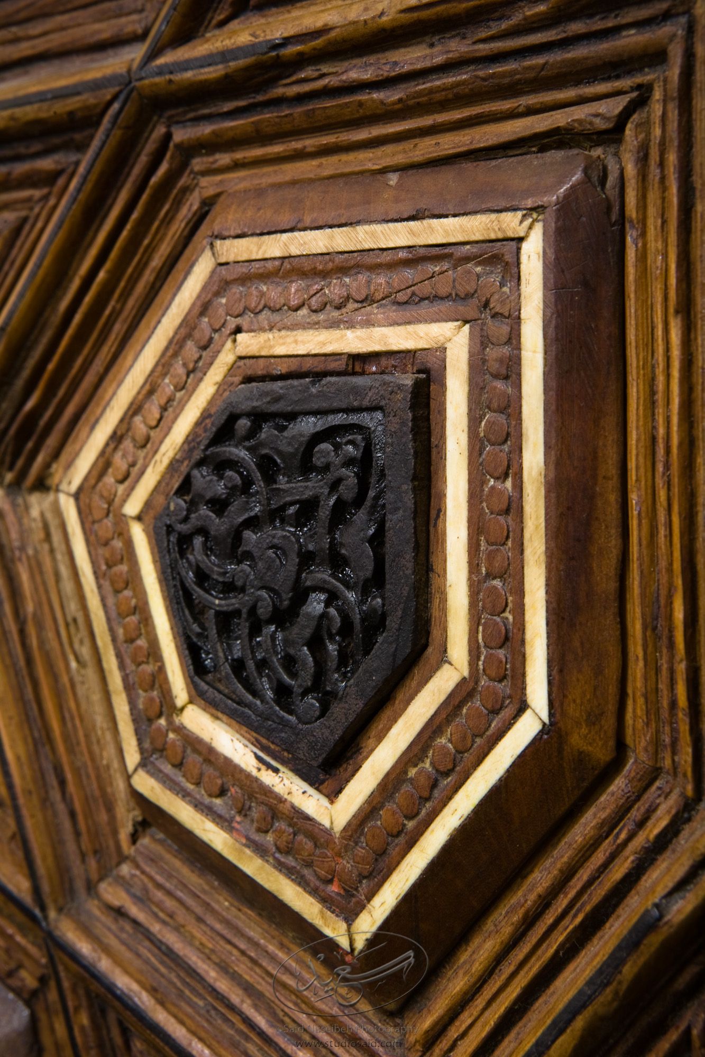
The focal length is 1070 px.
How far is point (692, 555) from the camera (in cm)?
15.7
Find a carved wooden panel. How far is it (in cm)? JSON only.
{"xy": [478, 527], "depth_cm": 17.1}
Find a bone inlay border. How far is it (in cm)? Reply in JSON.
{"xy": [456, 544], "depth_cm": 17.4}
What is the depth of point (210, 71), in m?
0.19
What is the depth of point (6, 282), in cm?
22.1
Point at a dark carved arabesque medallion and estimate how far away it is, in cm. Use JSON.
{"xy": [303, 553], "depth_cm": 18.6}
